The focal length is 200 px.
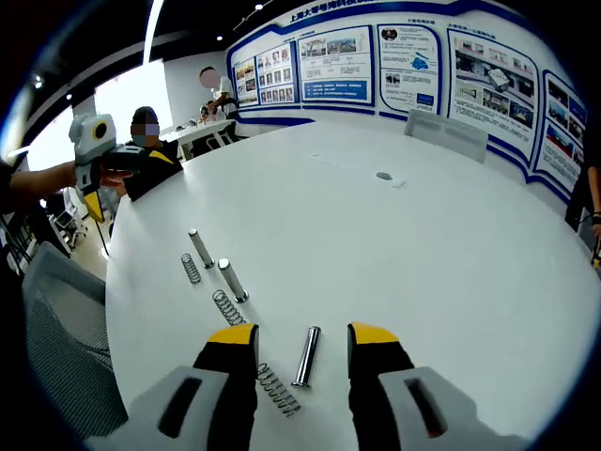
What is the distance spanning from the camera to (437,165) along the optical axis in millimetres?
487

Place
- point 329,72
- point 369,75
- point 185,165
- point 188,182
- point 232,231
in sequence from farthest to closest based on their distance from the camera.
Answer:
1. point 329,72
2. point 369,75
3. point 185,165
4. point 188,182
5. point 232,231

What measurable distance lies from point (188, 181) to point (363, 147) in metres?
0.565

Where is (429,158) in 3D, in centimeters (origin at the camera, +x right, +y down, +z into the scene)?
(42.5, -25.2, 54.0)

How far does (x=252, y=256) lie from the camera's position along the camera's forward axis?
9.89 inches

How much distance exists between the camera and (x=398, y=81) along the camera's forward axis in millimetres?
1421

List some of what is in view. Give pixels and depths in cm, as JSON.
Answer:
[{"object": "tipped pin", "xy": [305, 356], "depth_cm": 14.4}]

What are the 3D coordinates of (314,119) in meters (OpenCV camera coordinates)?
(0.148, -1.676, 2.600)

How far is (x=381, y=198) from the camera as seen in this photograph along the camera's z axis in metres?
0.342

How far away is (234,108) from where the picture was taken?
222.0cm

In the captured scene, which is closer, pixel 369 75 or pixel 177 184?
pixel 177 184

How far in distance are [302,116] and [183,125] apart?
234.2cm

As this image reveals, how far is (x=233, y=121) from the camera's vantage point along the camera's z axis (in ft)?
6.470

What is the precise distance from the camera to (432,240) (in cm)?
24.9

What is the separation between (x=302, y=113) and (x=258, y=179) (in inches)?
111.32

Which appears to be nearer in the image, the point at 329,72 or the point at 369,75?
the point at 369,75

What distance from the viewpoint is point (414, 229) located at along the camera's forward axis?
27.0 cm

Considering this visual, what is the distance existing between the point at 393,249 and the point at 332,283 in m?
0.098
